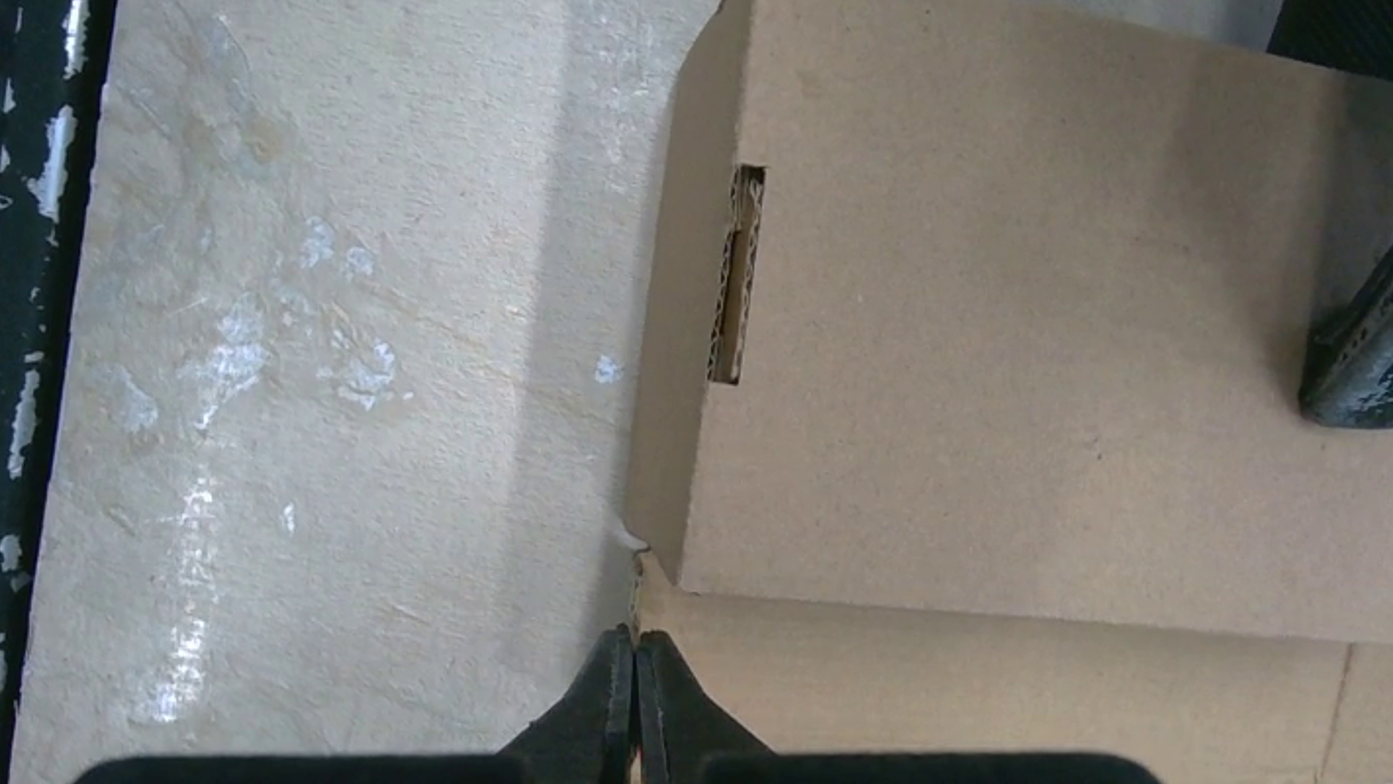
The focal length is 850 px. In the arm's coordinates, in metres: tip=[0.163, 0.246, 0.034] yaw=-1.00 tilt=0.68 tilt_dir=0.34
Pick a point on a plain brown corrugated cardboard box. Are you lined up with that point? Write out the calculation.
Plain brown corrugated cardboard box: at (1045, 202)
Spot straight below the gripper: (614, 582)
Error right in the picture: about 0.058 m
Error up in the picture: about 0.070 m
Picture right, in the arm's axes = (cos(yaw), sin(yaw)) = (cos(-1.00), sin(-1.00)) = (0.540, -0.841)
Picture up, in the arm's axes = (-sin(yaw), cos(yaw)) = (0.841, 0.540)
Move = error right * picture right + error up * picture up = 0.058 * (0.540, -0.841) + 0.070 * (0.841, 0.540) = (0.090, -0.011) m
Target = tip + move = (0.163, 0.246) + (0.090, -0.011) = (0.253, 0.235) m
Distance to move = sqrt(0.090^2 + (-0.011)^2) = 0.091 m
Lined up (within 0.02 m)? 0.091 >= 0.02, so no
